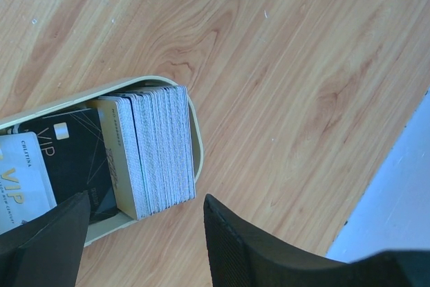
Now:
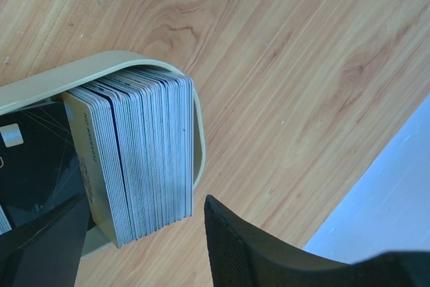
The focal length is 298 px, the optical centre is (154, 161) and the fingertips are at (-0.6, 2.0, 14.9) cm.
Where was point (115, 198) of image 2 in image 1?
[134, 175]
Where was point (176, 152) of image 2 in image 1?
[178, 139]
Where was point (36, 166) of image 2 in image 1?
[77, 156]
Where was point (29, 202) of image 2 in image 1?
[71, 184]
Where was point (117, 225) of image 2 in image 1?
[136, 199]
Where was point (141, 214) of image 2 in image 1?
[154, 191]
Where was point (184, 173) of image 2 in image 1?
[185, 157]
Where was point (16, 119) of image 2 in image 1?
[65, 119]
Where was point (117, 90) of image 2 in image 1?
[134, 93]
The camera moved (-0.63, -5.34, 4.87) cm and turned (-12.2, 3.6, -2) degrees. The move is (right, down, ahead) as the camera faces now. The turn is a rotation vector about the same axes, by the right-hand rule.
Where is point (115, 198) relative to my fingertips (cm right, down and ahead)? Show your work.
Match in image 1: (134, 175)
Lens distortion: small
Corrected for the turn = (134, 175) rotated by (12.2, -3.6, 2) degrees = (115, 110)
Disparity in y = 110 - 198 = -88 px
Pixels from centre = 110 - 161 = -51 px
Depth = (focal length × move down - pixels from centre × move ahead) / disparity = (298 × (-5.34) - (-51) × 4.87) / (-88) = (-1591.32 - (-248.37)) / (-88) = -1342.95 / (-88) = 15.3 cm
Right of the camera = (x - centre x) × depth / focal length = (115 - 154) × 15.3 / 298 = -2.0 cm
Down from the camera = (y - centre y) × depth / focal length = (198 - 161) × 15.3 / 298 = 1.9 cm
From the fingertips = (right, down, depth) - fingertips = (-2.0, 1.9, 15.3) - (-0.6, 2.0, 14.9) = (-1.4, -0.1, 0.4) cm
Is that point where the fingertips would close? yes
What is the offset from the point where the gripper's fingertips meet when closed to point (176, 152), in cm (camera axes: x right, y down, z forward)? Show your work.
Match in image 1: (178, 139)
Lens distortion: small
Corrected for the turn = (178, 139) rotated by (12.2, -3.6, 2) degrees = (162, 74)
Disparity in y = 74 - 152 = -78 px
Pixels from centre = 74 - 161 = -87 px
Depth = (focal length × move down - pixels from centre × move ahead) / disparity = (298 × (-5.34) - (-87) × 4.87) / (-78) = (-1591.32 - (-423.69)) / (-78) = -1167.63 / (-78) = 15.0 cm
Right of the camera = (x - centre x) × depth / focal length = (176 - 154) × 15.0 / 298 = 1.1 cm
Down from the camera = (y - centre y) × depth / focal length = (152 - 161) × 15.0 / 298 = -0.5 cm
From the fingertips = (right, down, depth) - fingertips = (1.1, -0.5, 15.0) - (-0.6, 2.0, 14.9) = (1.7, -2.5, 0.1) cm
Is that point where the fingertips would close? no
